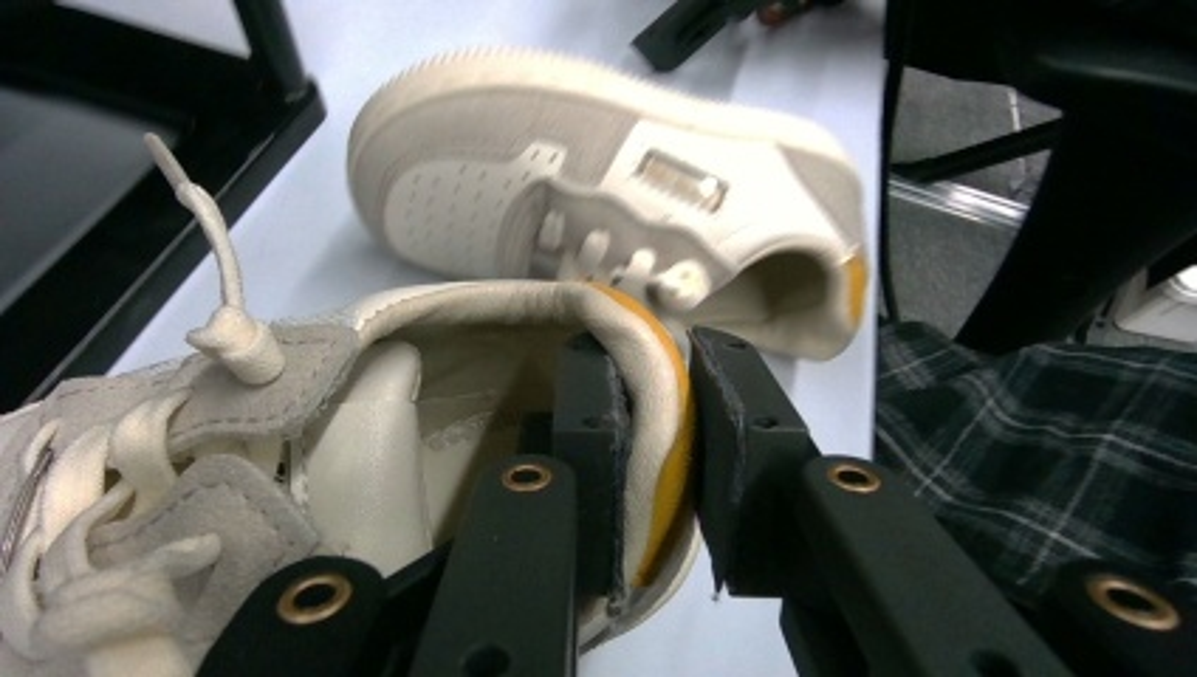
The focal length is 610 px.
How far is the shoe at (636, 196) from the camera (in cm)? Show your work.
Physical size: about 14.8 cm
Edges: (354, 131), (863, 249)
Size in the image = sqrt((863 - 354)^2 + (249 - 131)^2) = 522 px
Distance = focal length * physical size / size in the image = 610 * 14.8 / 522 = 17.3 cm
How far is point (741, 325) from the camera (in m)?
0.210
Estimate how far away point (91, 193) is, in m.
0.214
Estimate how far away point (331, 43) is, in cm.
27.6
